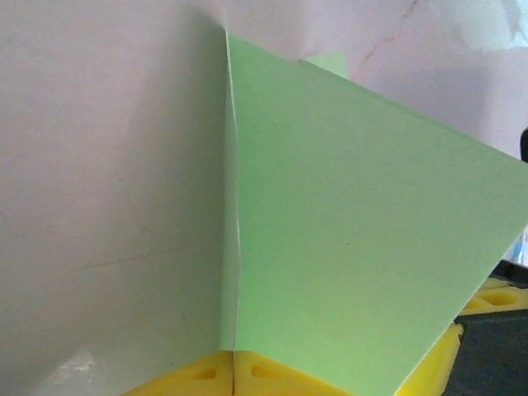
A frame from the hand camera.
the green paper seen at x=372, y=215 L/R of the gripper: right
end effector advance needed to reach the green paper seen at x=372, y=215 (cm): 2.8
